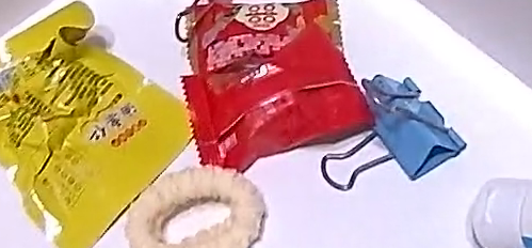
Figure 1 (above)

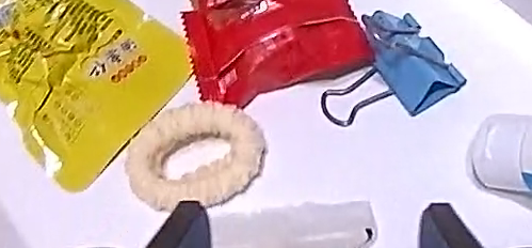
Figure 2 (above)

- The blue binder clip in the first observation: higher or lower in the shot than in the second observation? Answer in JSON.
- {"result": "lower"}
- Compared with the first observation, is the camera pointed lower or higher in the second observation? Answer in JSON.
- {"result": "lower"}
